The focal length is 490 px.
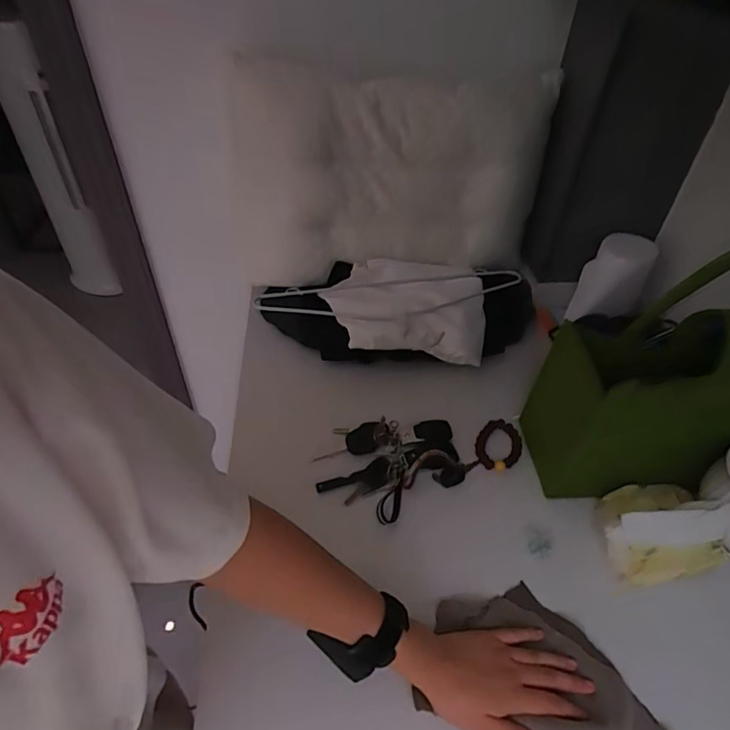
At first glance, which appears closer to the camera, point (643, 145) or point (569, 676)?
point (569, 676)

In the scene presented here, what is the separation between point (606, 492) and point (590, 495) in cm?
2.0

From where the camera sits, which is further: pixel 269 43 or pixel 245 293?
pixel 245 293

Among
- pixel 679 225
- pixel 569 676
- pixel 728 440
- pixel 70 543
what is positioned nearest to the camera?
pixel 70 543

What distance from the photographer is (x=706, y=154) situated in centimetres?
74.6

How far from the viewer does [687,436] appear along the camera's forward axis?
1.739 feet

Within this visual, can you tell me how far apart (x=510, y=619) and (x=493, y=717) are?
9.6cm

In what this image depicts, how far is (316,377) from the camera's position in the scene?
0.770m

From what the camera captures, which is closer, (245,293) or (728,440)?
(728,440)

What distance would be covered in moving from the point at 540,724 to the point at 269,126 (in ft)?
2.425

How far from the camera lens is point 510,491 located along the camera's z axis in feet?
2.039

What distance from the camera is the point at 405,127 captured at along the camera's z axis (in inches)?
26.81

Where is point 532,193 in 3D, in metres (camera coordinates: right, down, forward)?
(0.299, -0.304, 0.852)

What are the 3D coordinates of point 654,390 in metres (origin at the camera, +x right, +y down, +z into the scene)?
(0.318, 0.028, 0.512)

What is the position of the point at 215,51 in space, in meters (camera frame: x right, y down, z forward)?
(-0.153, -0.327, 0.532)

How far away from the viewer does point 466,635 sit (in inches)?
18.88

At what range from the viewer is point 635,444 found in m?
0.549

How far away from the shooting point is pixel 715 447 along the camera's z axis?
1.806 feet

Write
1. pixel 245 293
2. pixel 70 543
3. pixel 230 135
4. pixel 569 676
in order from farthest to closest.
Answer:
pixel 245 293, pixel 230 135, pixel 569 676, pixel 70 543

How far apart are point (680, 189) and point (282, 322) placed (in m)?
0.700

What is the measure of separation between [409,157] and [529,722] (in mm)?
689

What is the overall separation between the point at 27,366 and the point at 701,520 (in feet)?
1.997

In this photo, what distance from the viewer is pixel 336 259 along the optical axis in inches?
32.59
